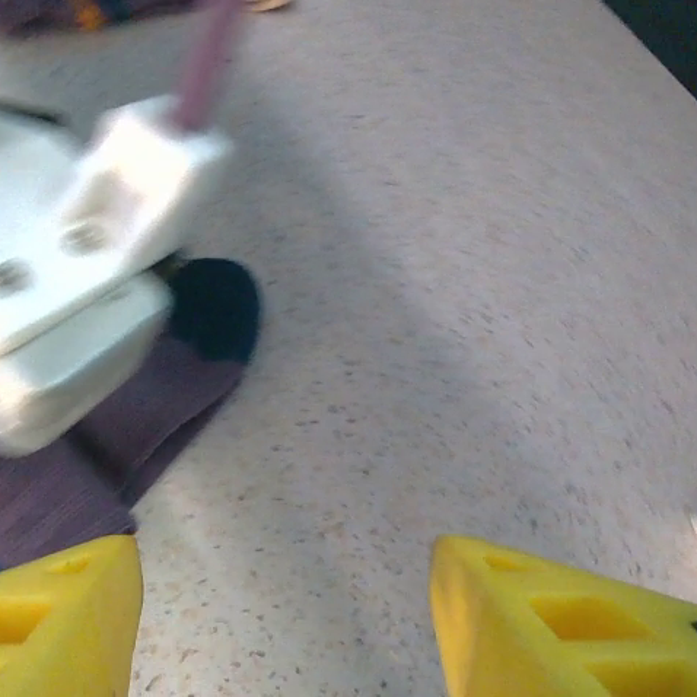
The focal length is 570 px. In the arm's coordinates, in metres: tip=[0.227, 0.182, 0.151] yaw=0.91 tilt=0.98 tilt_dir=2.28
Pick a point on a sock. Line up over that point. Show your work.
Sock: pixel (2, 514)
Where the gripper would land: (177, 616)
Offset right in the image ≈ -0.061 m
Offset up in the image ≈ 0.025 m
Image right, in the arm's axes = (cos(yaw), sin(yaw)) = (cos(0.91), sin(0.91)) = (0.614, 0.790)
Image up, in the arm's axes = (-sin(yaw), cos(yaw)) = (-0.790, 0.614)
Move = offset right × image right + offset up × image up = -0.061 × (0.614, 0.790) + 0.025 × (-0.790, 0.614) = (-0.057, -0.033) m
Goal = tip + move = (0.227, 0.182) + (-0.057, -0.033) = (0.170, 0.149) m
Distance to move = √((-0.057)² + (-0.033)²) = 0.066 m
Lined up before moving (within 0.02 m)? 0.066 ≥ 0.02, so no
